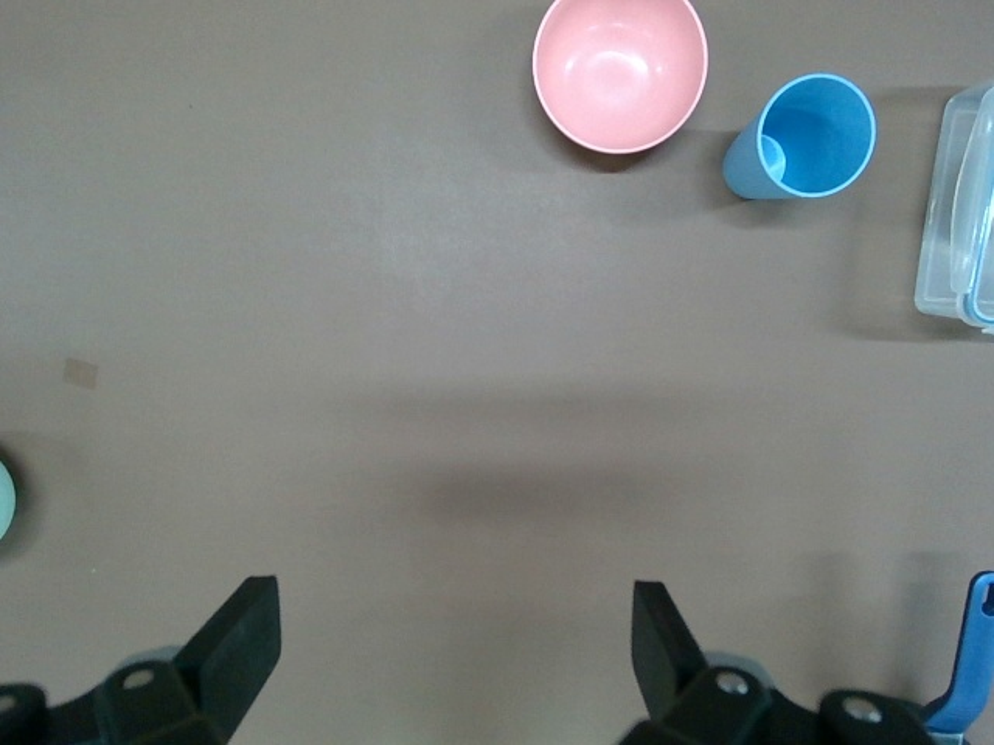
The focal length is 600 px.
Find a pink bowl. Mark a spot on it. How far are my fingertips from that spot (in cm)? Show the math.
Where the fingertips would meet: pixel (461, 593), depth ≈ 16.4 cm
Pink bowl: pixel (620, 70), depth ≈ 50.0 cm
Forward = object depth − fingertip depth = 50.0 − 16.4 = 33.6 cm
Right of the fingertips ≈ 11.1 cm
Down from the fingertips ≈ -31.5 cm
Total distance = √(forward² + right² + down²) = √(33.6² + 11.1² + (-31.5)²) = 47.4 cm
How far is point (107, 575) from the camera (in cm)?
57.9
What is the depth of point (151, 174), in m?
0.526
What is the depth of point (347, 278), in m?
0.538
